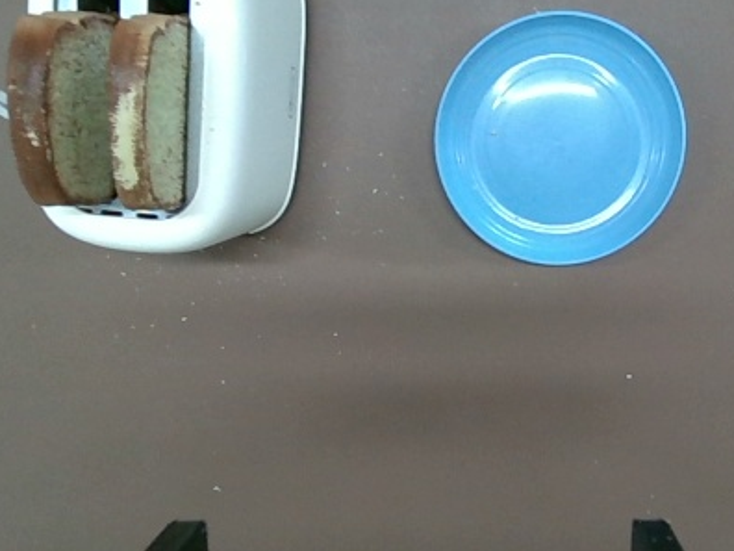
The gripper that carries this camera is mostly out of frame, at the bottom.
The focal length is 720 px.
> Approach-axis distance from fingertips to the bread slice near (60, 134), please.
~0.22 m
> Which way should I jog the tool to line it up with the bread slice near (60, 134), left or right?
left
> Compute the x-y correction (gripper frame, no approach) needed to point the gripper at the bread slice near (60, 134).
left 0.20 m / up 0.11 m
